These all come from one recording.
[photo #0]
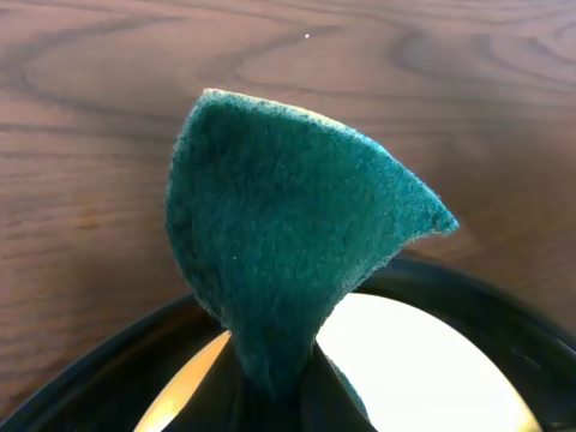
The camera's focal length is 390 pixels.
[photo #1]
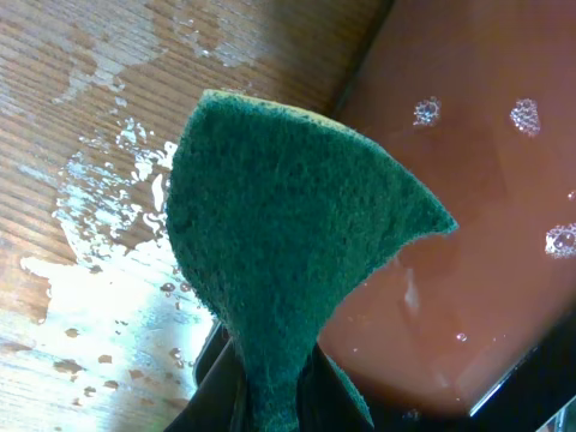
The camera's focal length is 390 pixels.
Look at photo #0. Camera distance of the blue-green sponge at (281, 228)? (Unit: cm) Looking through the camera, the blue-green sponge at (281, 228) is about 8 cm away.
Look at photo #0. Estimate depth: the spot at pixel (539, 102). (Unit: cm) The camera sees the spot at pixel (539, 102) at a depth of 32 cm.
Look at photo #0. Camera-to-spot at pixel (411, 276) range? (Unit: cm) The camera depth at the spot at pixel (411, 276) is 19 cm.
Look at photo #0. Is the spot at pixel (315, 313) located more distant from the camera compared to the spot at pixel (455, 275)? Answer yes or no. No
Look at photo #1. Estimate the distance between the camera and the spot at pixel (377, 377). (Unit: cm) The depth of the spot at pixel (377, 377) is 24 cm.
